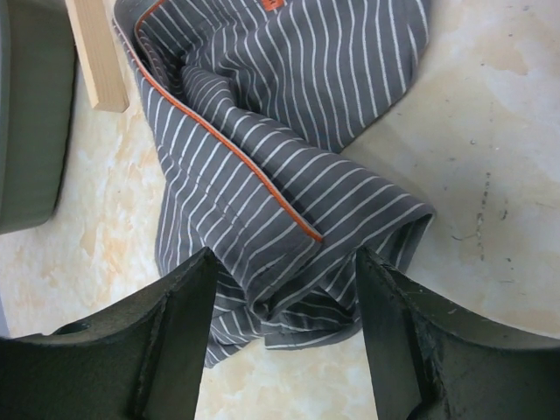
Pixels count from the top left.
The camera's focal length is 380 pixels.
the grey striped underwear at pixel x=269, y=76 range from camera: 17.2 cm
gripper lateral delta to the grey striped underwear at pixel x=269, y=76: Left by 0.7 cm
